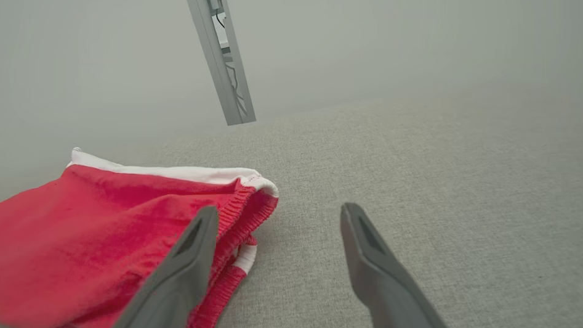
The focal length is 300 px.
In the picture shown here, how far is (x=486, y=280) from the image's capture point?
0.536 feet

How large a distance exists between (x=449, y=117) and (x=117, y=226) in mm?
323

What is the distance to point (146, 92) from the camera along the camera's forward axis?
673 mm

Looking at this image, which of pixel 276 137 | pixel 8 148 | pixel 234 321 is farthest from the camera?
pixel 8 148

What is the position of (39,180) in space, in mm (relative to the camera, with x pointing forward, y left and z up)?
(368, 326, -20)

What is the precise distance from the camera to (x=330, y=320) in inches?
6.10

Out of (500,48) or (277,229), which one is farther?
(500,48)

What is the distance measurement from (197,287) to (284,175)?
19.5 cm

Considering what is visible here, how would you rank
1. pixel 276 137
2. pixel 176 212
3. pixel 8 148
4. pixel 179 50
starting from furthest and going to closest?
1. pixel 8 148
2. pixel 179 50
3. pixel 276 137
4. pixel 176 212

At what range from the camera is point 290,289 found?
17.2 centimetres

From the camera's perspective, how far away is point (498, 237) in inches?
7.31

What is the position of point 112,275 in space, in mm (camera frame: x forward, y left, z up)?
(181, 114, -70)

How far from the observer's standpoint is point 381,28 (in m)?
0.628

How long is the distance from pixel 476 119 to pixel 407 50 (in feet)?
1.274

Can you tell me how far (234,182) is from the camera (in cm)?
19.8

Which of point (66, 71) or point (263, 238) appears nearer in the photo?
point (263, 238)

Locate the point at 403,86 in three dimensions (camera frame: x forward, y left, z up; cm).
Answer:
(68.8, -24.2, 16.7)

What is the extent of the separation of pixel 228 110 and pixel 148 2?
259 millimetres

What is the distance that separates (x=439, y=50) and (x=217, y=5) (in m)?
0.458

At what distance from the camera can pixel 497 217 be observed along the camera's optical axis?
0.199m

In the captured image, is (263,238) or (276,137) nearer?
(263,238)

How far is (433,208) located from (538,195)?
0.233 feet

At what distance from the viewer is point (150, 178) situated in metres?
0.226
